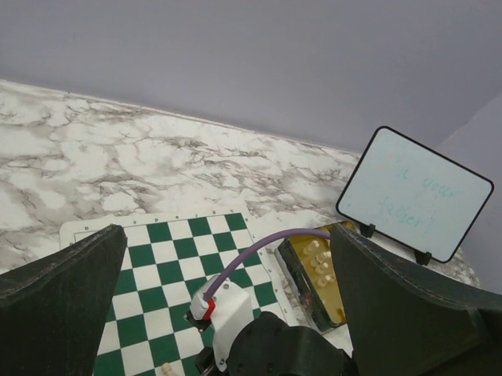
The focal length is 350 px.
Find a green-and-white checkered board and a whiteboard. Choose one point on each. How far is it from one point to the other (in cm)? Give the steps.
Green-and-white checkered board: at (184, 244), depth ≈ 58.9 cm
Whiteboard: at (413, 194), depth ≈ 75.1 cm
Difference in the image plane ≈ 47.7 cm
Depth difference = 75.1 − 58.9 = 16.2 cm
Total distance = √(difference in the image plane² + depth difference²) = √(47.7² + 16.2²) = 50.4 cm
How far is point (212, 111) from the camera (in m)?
0.810
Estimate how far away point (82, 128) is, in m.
0.660
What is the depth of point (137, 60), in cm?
68.3
